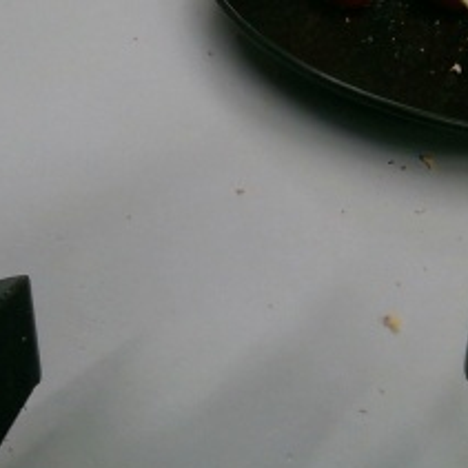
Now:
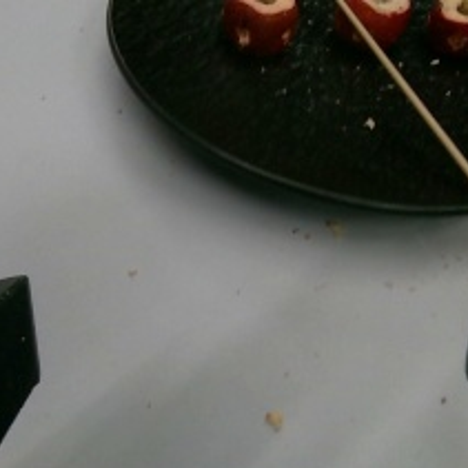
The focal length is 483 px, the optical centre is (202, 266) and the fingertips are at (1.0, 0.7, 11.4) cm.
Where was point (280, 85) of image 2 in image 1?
[365, 34]
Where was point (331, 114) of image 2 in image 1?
[417, 59]
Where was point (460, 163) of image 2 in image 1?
out of view
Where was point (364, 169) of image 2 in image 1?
[460, 103]
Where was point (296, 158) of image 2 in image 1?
[393, 90]
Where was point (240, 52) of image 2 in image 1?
[325, 3]
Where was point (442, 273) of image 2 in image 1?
out of view
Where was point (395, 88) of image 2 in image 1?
out of view
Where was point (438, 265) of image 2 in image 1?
out of view
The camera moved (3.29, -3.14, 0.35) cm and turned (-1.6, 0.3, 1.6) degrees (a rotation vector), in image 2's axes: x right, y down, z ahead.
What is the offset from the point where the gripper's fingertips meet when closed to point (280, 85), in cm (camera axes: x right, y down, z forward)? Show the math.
In image 1: (365, 34)
Lens distortion: small
Without the rotation = (365, 34) rotated by (1.6, -0.3, -1.6) degrees = (358, 13)
Parallax in x = 358 - 280 = 78 px
Pixels from centre = 358 - 202 = 156 px
Depth = (focal length · move right - pixels from centre · move ahead) / parallax = (483 · 3.29 - 156 · 0.35) / 78 = (1589.07 - 54.6) / 78 = 1534.47 / 78 = 19.7 cm
Right of the camera = (x - centre x) · depth / focal length = (280 - 202) · 19.7 / 483 = 3.2 cm
Down from the camera = (y - centre y) · depth / focal length = (85 - 266) · 19.7 / 483 = -7.4 cm
From the fingertips = (right, down, depth) - fingertips = (3.2, -7.4, 19.7) - (1.0, 0.7, 11.4) = (2.2, -8.1, 8.3) cm
Would the fingertips close on that exact spot? no
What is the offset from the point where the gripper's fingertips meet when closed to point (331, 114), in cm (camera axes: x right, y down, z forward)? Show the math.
In image 1: (417, 59)
Lens distortion: small
Without the rotation = (417, 59) rotated by (1.6, -0.3, -1.6) degrees = (411, 37)
Parallax in x = 411 - 331 = 80 px
Pixels from centre = 411 - 202 = 209 px
Depth = (focal length · move right - pixels from centre · move ahead) / parallax = (483 · 3.29 - 209 · 0.35) / 80 = (1589.07 - 73.15) / 80 = 1515.92 / 80 = 18.9 cm
Right of the camera = (x - centre x) · depth / focal length = (331 - 202) · 18.9 / 483 = 5.0 cm
Down from the camera = (y - centre y) · depth / focal length = (114 - 266) · 18.9 / 483 = -5.9 cm
From the fingertips = (right, down, depth) - fingertips = (5.0, -5.9, 18.9) - (1.0, 0.7, 11.4) = (4.0, -6.6, 7.5) cm
Would the fingertips close on that exact spot? no
